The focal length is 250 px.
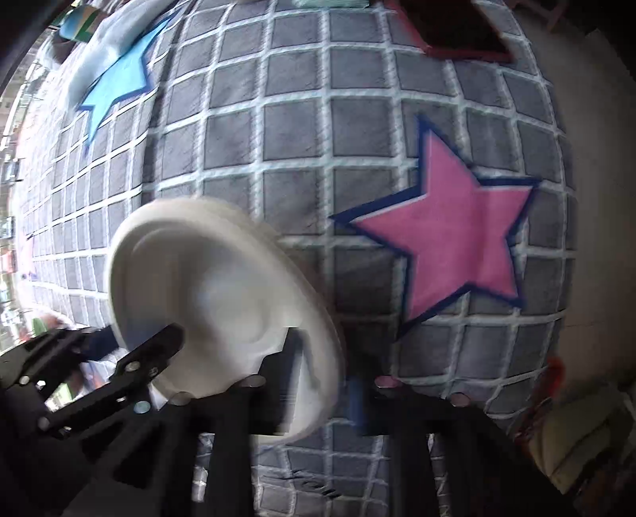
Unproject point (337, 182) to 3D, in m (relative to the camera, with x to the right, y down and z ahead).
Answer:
(0.009, -0.048, 0.125)

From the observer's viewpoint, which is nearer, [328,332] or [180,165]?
[328,332]

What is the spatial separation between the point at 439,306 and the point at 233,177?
14.2 cm

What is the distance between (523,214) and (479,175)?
0.124 feet

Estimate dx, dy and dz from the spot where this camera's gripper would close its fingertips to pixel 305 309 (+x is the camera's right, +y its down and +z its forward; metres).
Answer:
(-0.007, -0.023, -0.038)

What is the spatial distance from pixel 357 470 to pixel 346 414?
8.1 centimetres

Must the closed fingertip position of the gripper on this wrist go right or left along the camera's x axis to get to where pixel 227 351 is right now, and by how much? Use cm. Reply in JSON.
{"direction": "left", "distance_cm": 6.2}

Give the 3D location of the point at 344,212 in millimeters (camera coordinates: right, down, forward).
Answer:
(12, -32, 128)

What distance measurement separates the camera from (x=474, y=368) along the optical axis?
5.14 inches

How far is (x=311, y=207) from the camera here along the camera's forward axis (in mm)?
130

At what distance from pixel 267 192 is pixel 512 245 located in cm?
14.8

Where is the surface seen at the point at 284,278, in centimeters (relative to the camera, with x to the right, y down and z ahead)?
(-1.3, 0.2, 8.8)

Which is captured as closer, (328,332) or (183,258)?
(328,332)

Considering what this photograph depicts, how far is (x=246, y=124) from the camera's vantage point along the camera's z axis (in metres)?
0.124

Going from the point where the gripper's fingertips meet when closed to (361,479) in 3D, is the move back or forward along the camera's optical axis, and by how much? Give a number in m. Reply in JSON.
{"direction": "forward", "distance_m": 0.041}

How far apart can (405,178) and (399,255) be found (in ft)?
0.137

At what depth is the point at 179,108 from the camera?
125 millimetres

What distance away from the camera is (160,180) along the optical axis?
5.44 inches

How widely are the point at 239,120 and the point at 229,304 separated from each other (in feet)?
0.374

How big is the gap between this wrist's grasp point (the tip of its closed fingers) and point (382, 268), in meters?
0.051

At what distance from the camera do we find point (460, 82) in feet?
0.324

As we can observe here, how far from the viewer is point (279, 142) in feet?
0.407

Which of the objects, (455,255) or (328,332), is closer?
(328,332)

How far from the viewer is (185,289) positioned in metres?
0.140

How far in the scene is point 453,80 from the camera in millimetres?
99
